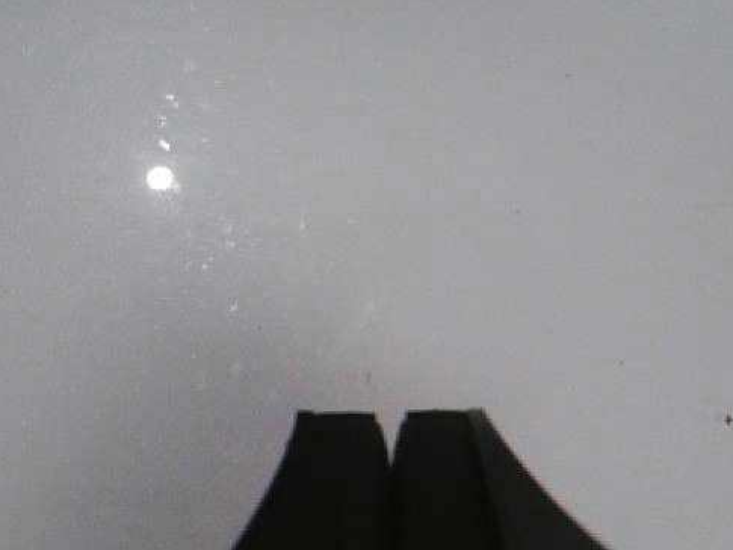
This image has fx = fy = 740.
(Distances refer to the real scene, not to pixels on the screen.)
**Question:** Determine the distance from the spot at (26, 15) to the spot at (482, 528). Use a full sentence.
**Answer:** A straight line from the spot at (26, 15) to the spot at (482, 528) would be 381 mm long.

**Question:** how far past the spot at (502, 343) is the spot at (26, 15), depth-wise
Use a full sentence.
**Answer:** The distance from the camera to the spot at (26, 15) minus the distance to the spot at (502, 343) comes out to 60 mm.

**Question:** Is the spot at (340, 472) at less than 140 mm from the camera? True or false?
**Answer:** true

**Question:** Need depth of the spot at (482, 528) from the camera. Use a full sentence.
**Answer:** Seen from the camera, the spot at (482, 528) lies at a depth of 88 mm.

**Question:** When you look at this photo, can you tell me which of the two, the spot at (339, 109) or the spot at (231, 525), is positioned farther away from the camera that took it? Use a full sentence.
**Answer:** Between the spot at (231, 525) and the spot at (339, 109), the one that lies farther from the camera is the spot at (339, 109).

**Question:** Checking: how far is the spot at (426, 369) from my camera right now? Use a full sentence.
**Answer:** The camera is separated from the spot at (426, 369) by 314 mm.

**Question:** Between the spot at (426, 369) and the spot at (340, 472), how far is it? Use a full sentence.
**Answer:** The spot at (340, 472) and the spot at (426, 369) sit about 218 mm from each other.

